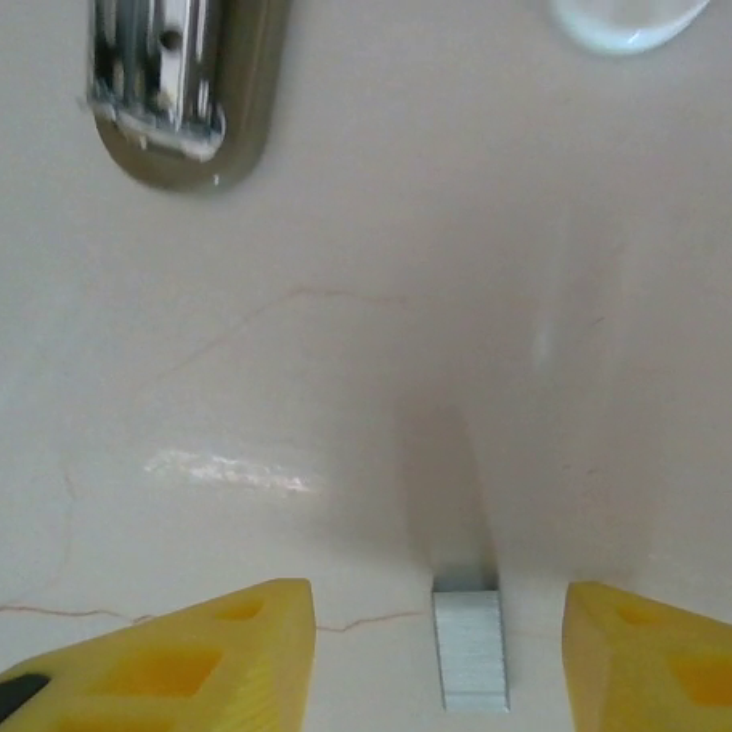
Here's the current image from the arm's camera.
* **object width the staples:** 1.2 cm.
